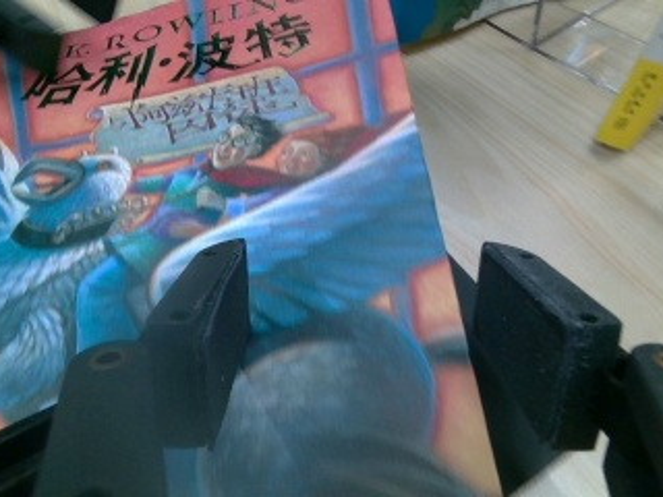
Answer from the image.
pixel (34, 307) range from camera ... 10 centimeters.
greater camera distance (pixel (429, 88), pixel (177, 390)) ... Pixel (429, 88).
3D distance between pixel (177, 390) and pixel (527, 56) ... 24 centimeters.
depth to pixel (127, 224) ... 12 centimeters.
pixel (173, 353) depth ... 6 centimeters.
pixel (272, 359) camera depth ... 8 centimeters.
pixel (527, 56) z-depth ... 23 centimeters.
